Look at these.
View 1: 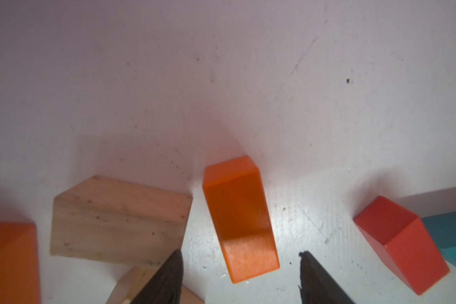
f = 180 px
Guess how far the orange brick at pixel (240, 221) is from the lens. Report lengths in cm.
10 centimeters
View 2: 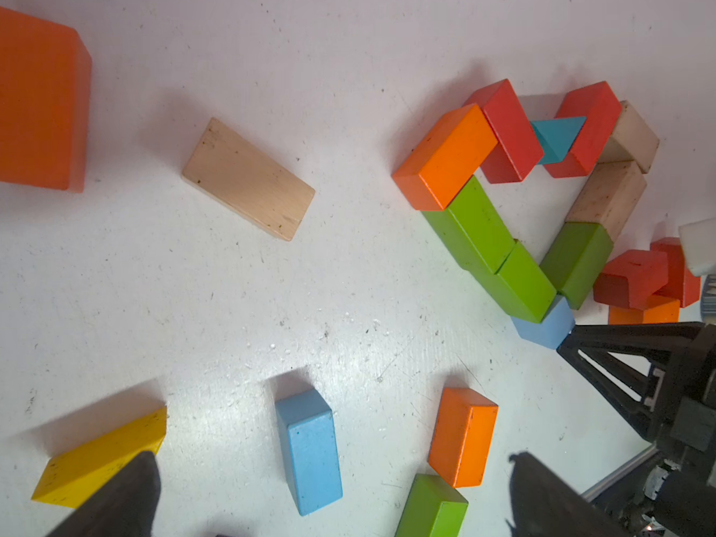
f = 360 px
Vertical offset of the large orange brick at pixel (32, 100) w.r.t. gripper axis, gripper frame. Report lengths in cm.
up 8 centimeters
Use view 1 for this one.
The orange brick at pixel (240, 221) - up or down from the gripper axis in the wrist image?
up
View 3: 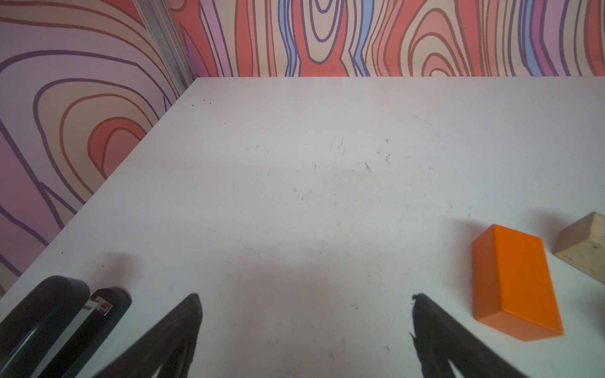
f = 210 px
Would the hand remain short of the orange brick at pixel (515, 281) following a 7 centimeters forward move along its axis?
no
